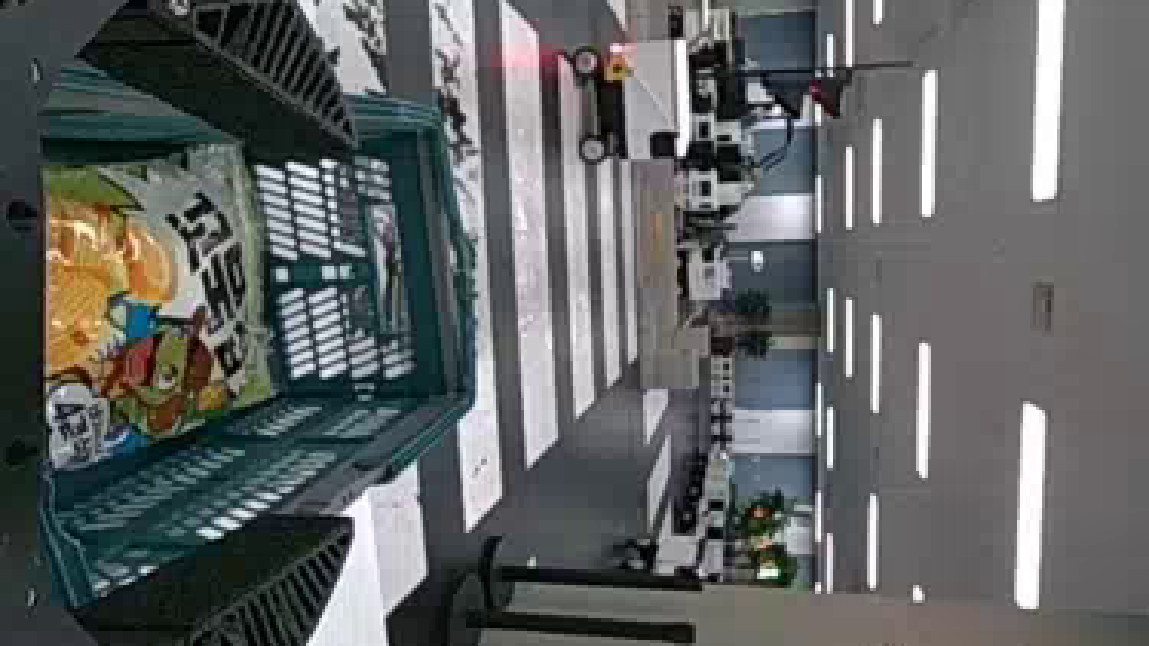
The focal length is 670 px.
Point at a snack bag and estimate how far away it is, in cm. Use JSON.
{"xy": [154, 329], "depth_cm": 33.1}
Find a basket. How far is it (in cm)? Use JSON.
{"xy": [369, 313], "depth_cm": 46.5}
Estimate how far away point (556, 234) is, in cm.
381.8
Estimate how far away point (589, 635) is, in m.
2.371
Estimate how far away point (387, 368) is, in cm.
47.4
